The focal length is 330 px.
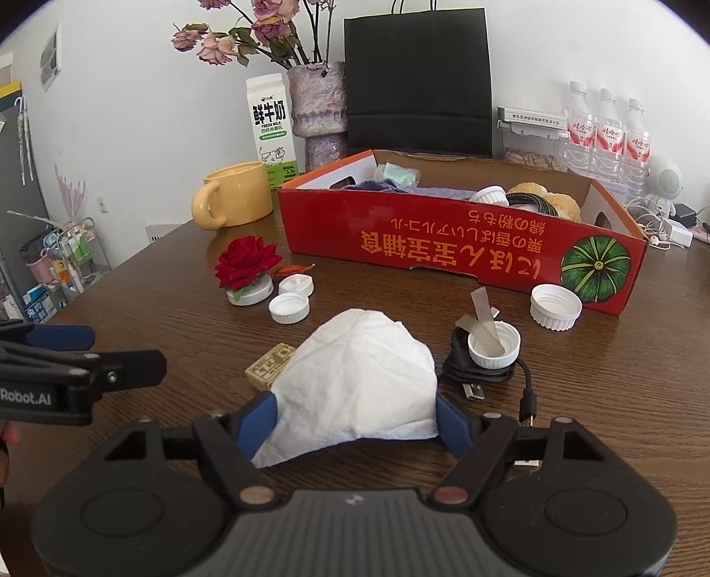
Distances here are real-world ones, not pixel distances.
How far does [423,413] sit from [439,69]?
1.753 feet

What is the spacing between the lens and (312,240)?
1.031 feet

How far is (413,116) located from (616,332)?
18.13 inches

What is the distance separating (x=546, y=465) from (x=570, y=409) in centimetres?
12.3

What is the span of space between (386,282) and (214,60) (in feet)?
1.737

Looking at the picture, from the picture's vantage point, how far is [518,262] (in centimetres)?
23.2

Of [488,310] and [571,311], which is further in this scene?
[571,311]

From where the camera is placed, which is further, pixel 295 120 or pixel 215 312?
pixel 295 120

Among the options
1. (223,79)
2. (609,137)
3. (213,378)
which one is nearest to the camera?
(213,378)

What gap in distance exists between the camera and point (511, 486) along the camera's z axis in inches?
2.16

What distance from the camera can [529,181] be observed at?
1.218 ft

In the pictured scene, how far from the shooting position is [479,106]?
0.416m

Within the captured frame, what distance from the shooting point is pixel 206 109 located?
0.719 meters

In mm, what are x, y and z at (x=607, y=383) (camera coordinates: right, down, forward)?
(160, 41, 163)

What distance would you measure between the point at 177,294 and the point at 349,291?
175mm

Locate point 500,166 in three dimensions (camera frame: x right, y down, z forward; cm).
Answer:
(19.5, -20.7, 37.9)

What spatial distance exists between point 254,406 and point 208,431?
0.033m

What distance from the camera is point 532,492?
0.170ft

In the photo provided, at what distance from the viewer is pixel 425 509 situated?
0.052 meters

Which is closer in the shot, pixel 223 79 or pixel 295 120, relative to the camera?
pixel 295 120

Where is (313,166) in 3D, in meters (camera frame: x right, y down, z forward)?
(-0.084, -0.306, 0.603)

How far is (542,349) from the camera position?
0.195m

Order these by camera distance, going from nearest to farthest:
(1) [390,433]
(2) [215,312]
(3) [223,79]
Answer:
(1) [390,433], (2) [215,312], (3) [223,79]
